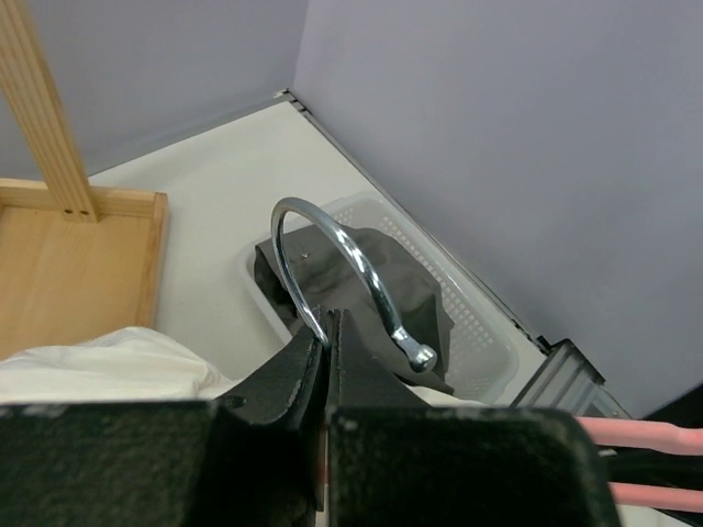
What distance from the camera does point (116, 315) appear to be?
22.74 inches

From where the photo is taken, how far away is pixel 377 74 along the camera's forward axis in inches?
29.77

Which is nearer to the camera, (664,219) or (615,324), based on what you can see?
(664,219)

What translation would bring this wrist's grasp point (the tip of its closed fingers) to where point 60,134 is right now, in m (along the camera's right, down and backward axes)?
(-0.324, -0.170, -0.337)

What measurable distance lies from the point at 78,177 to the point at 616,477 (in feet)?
2.073

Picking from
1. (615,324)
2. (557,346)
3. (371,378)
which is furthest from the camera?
(557,346)

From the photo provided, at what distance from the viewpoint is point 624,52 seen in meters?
0.490

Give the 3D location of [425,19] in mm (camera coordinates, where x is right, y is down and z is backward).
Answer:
(115, -374, -642)

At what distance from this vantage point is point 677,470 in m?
0.221

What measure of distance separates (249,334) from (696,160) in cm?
59.9

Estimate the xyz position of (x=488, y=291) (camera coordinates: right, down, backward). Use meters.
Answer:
(0.261, 0.043, -0.809)

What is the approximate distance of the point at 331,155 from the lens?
0.846m

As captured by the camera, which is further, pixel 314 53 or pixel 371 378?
pixel 314 53

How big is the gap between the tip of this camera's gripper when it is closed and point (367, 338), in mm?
344

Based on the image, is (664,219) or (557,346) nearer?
(664,219)

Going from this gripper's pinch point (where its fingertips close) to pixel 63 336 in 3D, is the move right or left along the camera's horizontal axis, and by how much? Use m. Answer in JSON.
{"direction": "left", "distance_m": 0.362}

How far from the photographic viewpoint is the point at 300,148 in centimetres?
83.2

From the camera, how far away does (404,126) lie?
775 millimetres

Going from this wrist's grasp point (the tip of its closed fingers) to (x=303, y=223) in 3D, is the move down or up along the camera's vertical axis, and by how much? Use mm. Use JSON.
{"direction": "up", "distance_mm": 81}

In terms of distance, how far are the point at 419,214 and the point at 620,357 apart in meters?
0.426

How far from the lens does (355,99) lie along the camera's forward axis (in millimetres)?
824

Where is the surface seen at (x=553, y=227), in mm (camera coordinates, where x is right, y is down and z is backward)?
(316, -63, -667)

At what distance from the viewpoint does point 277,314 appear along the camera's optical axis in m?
0.535

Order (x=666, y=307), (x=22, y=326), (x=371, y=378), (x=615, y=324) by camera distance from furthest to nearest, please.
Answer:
(x=615, y=324) > (x=666, y=307) > (x=22, y=326) > (x=371, y=378)

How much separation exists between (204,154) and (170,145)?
0.059 meters

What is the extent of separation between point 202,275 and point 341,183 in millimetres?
313
